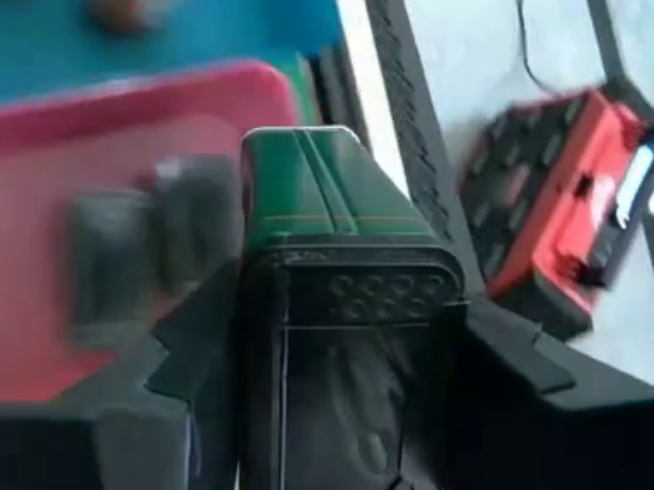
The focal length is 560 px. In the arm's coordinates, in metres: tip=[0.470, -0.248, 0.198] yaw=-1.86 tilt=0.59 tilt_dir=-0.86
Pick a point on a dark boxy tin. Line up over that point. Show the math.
Dark boxy tin: at (342, 250)
Where the gripper would land: (163, 272)
Offset right in the image ≈ -0.012 m (as if seen from straight overhead; perspective puts the point's pixel right of the landing spot)
Offset up in the image ≈ 0.006 m
Image right, in the arm's axes = (cos(yaw), sin(yaw)) = (cos(-1.86), sin(-1.86)) = (-0.285, -0.958)
Image up, in the arm's axes = (-sin(yaw), cos(yaw)) = (0.958, -0.285)
Move = offset right · image right + offset up · image up = -0.012 · (-0.285, -0.958) + 0.006 · (0.958, -0.285) = (0.009, 0.010) m
Target = tip + move = (0.470, -0.248) + (0.009, 0.010) = (0.479, -0.238) m
Length of the move = √(0.009² + 0.010²) = 0.013 m
Already lined up (within 0.02 m)? 0.013 < 0.02, so yes
